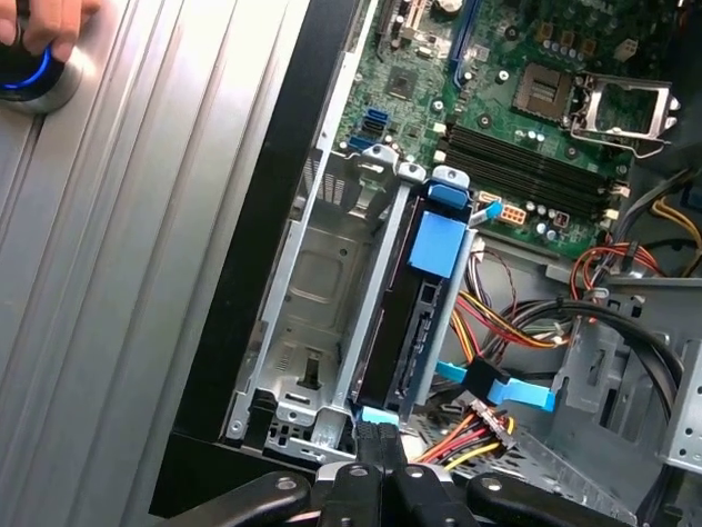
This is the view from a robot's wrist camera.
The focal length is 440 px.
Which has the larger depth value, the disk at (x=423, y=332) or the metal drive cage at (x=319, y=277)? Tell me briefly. The metal drive cage is further.
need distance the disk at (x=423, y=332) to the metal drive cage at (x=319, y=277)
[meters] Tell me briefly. Straight line: 0.158 m.
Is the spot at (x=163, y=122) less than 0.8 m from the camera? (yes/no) yes
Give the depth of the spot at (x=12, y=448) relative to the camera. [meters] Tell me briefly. 0.338 m or so.
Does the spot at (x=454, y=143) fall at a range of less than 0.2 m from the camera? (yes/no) no
